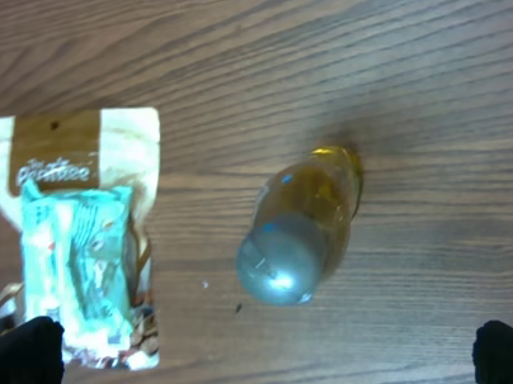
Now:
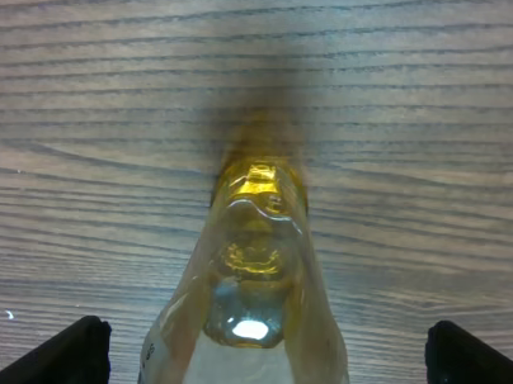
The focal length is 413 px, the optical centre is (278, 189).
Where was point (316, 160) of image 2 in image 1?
[386, 150]
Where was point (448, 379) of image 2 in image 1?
on the gripper
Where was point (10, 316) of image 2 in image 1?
[206, 285]
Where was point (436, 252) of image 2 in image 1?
[493, 204]
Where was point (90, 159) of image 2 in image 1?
[244, 174]
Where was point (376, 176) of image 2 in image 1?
[433, 154]
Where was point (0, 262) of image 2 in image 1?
[197, 249]
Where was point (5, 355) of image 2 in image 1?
[204, 313]
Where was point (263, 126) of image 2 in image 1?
[347, 133]
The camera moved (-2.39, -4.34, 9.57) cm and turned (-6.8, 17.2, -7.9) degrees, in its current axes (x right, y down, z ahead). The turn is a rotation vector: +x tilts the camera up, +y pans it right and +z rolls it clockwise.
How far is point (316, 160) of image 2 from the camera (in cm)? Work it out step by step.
In image 1: (386, 150)
Lens distortion: small
Corrected for the turn = (386, 150) rotated by (6.8, -17.2, 7.9) degrees = (268, 108)
Parallax in y = 108 - 160 = -52 px
Pixels from centre = 108 - 189 = -81 px
Depth = (focal length * move down - pixels from centre * move ahead) / parallax = (413 * (-4.34) - (-81) * 9.57) / (-52) = (-1792.42 - (-775.17)) / (-52) = -1017.25 / (-52) = 19.6 cm
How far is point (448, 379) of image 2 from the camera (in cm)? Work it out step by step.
In image 1: it moves with the camera, so can't triangulate
Estimated depth: about 8.4 cm
